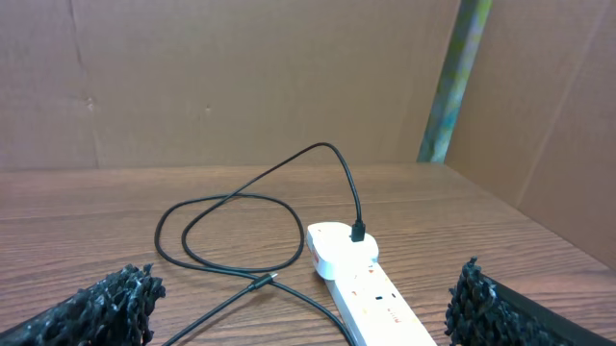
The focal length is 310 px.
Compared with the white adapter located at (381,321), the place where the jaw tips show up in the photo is higher.
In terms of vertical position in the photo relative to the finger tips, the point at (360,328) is further down.
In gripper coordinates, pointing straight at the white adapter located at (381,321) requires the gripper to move down.
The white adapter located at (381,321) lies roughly 0.221 m from the fingertips.
